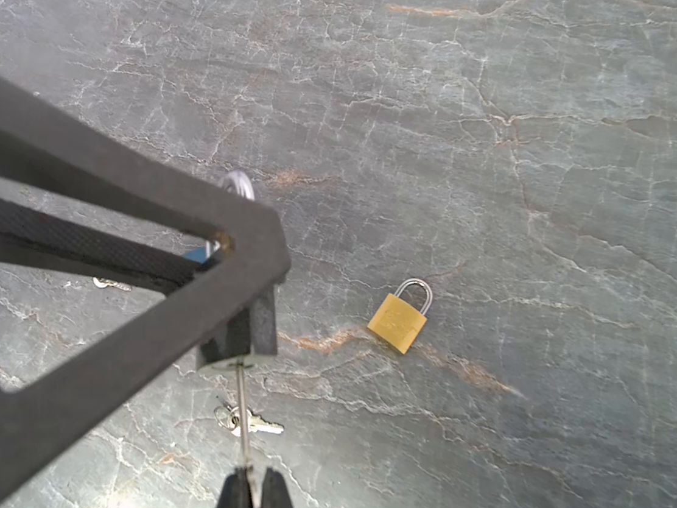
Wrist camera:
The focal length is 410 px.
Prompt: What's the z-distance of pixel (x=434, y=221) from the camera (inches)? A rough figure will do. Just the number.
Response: 11

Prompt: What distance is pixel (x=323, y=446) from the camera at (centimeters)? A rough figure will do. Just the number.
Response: 23

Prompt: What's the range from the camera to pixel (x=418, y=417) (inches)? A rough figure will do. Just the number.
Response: 9

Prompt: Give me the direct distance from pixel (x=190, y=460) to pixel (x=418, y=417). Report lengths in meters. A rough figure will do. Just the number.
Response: 0.13

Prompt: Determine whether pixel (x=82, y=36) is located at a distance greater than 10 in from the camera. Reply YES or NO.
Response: YES

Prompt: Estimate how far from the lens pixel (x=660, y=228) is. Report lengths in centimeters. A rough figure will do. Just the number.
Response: 28

